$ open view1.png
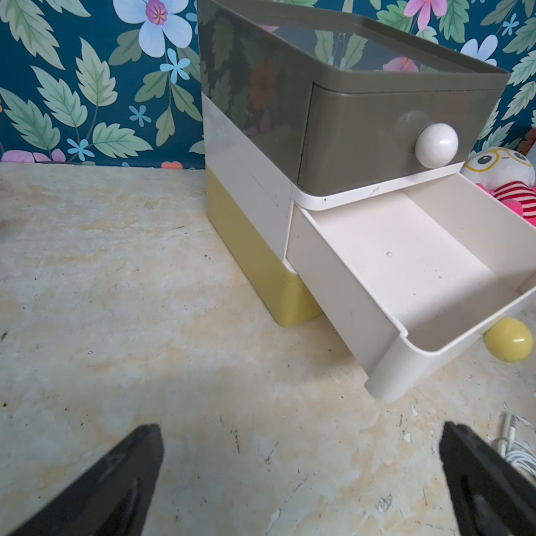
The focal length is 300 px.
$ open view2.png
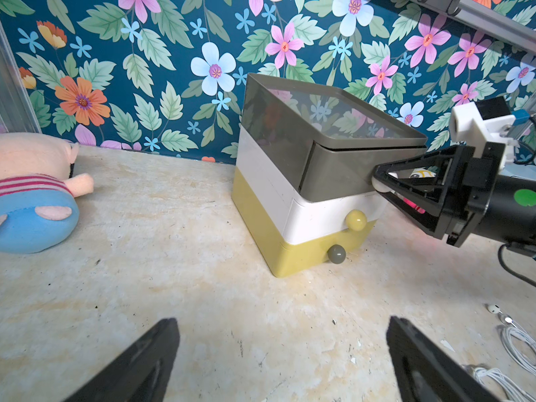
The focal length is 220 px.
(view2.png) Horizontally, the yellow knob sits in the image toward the right.
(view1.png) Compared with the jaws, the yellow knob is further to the right in the image.
